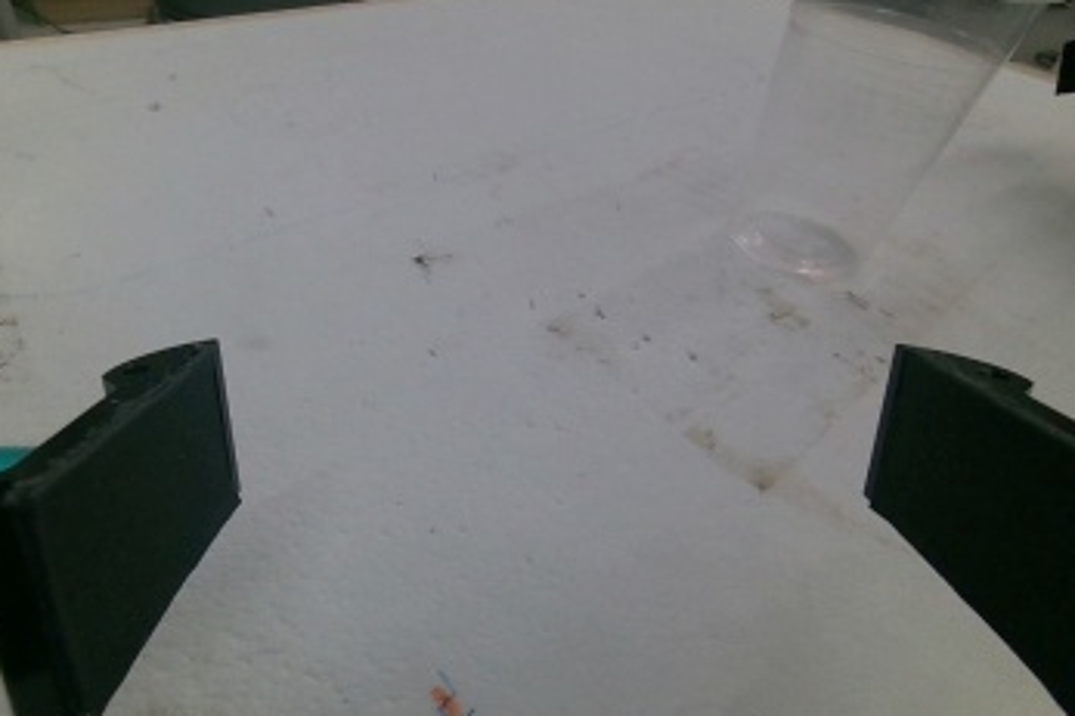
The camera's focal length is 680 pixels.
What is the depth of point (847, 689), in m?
0.126
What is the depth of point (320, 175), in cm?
25.2
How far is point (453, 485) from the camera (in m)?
0.152
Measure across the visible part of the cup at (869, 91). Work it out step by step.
Actual size ≈ 5.9 cm
Edge pixels: (787, 27), (941, 147)
Size in pixels = sqrt((941 - 787)^2 + (147 - 27)^2) = 195 px
